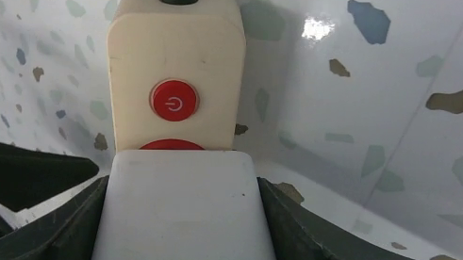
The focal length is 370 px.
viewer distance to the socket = 11.9 cm
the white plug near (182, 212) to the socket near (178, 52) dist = 5.1 cm
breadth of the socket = 4.4 cm
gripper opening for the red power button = 1.6 cm
